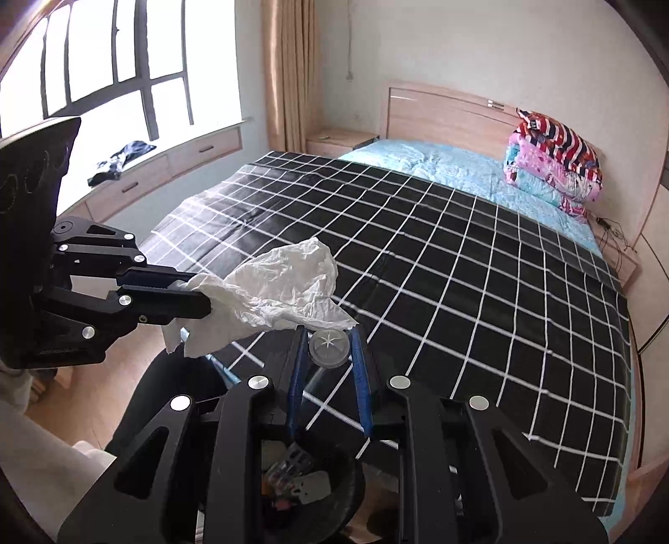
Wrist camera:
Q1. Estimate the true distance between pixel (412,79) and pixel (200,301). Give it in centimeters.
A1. Around 212.1cm, point to point.

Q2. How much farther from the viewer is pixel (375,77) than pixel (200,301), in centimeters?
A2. Around 149.9cm deeper.

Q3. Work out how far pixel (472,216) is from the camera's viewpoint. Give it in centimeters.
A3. Approximately 39.0cm.

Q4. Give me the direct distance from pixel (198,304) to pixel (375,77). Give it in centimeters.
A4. ~222.3cm

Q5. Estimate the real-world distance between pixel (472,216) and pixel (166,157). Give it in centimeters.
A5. About 153.4cm, straight-line.

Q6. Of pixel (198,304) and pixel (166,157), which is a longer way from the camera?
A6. pixel (166,157)

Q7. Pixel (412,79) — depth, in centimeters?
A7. Roughly 147.9cm.

